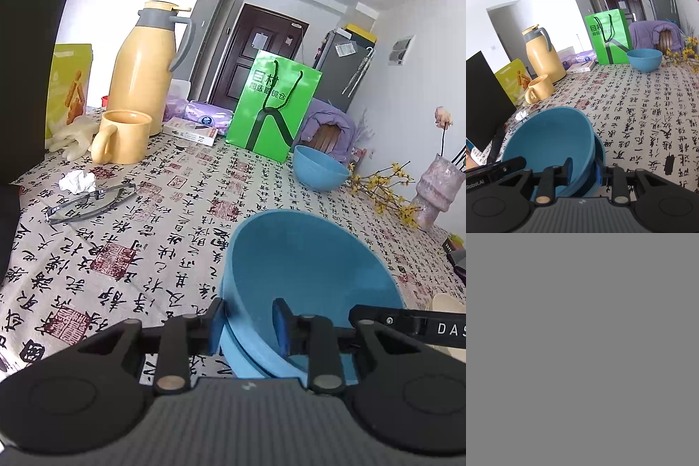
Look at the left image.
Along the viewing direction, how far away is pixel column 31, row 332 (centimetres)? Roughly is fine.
17 cm, roughly.

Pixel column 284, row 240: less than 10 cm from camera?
No

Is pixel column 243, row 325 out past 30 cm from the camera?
No

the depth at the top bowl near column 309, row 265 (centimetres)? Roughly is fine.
About 22 cm.

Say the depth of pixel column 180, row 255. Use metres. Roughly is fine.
Roughly 0.31 m.

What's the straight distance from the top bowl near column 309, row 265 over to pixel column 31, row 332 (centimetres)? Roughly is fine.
Around 25 cm, point to point.

